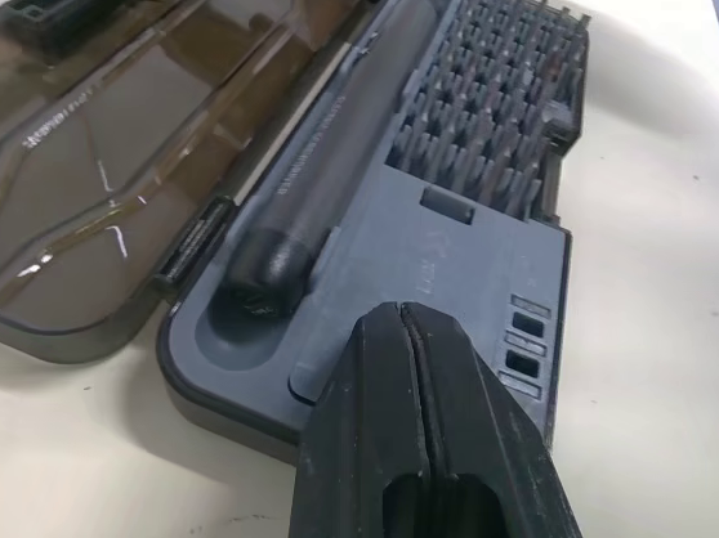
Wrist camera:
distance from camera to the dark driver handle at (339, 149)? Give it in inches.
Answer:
It's roughly 5.0 in from the lens.
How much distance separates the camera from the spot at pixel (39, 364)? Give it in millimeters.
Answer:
About 98 mm from the camera.
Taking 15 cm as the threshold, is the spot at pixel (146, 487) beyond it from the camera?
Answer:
nope
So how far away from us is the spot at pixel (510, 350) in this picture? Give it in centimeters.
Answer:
Looks like 11.0 cm.
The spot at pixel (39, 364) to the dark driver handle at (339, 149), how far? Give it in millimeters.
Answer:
Close to 81 mm.
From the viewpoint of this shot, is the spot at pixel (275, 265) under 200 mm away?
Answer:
yep
